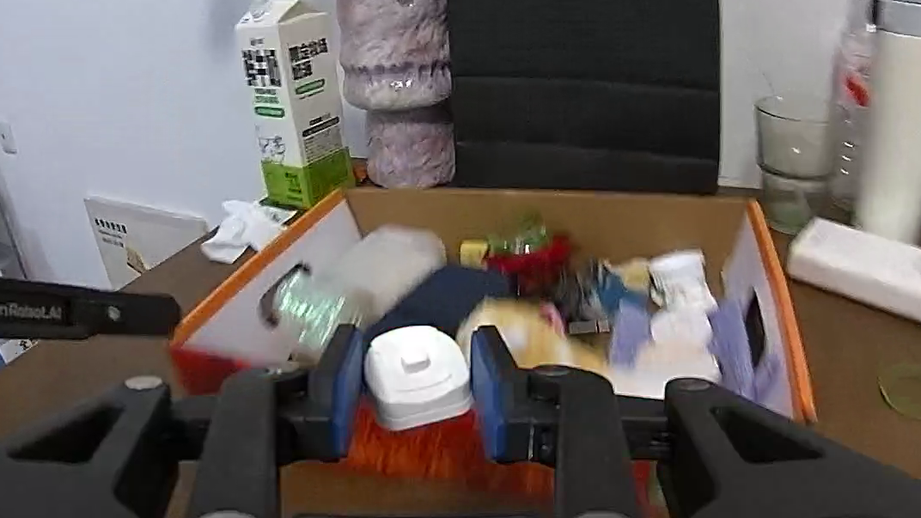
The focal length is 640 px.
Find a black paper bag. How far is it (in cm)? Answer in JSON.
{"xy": [584, 18], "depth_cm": 52.3}
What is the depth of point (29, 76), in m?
1.241
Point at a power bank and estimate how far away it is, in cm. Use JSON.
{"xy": [881, 271], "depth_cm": 36.7}
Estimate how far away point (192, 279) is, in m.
0.552
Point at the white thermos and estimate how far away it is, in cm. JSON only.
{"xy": [902, 104], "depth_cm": 37.6}
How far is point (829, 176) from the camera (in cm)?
46.4
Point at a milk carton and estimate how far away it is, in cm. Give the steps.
Position in the image: (296, 108)
Endpoints: (252, 103), (338, 92)
Size in the image = √((338 - 252)² + (103 - 92)²) = 87 px
True size ≈ 9.1 cm
Distance = focal length · true size / size in the image = 640 · 9.1 / 87 = 66.9 cm
